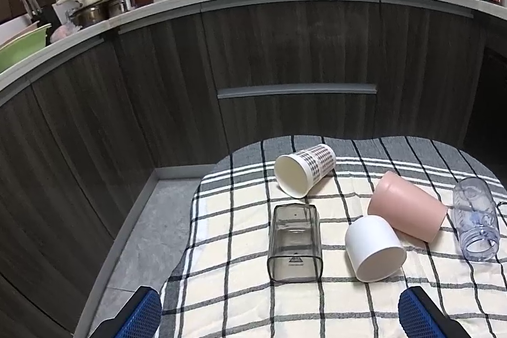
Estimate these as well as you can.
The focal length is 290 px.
- Point to a pink cup. Format: JSON
- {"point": [406, 205]}
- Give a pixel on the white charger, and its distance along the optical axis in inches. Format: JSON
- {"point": null, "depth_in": null}
- Locate a smoky square cup with one point. Format: JSON
- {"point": [295, 242]}
- How far does the camera sit from the white cup located at 373,248? Measure in inches. A rough figure will do. Format: JSON
- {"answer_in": 12}
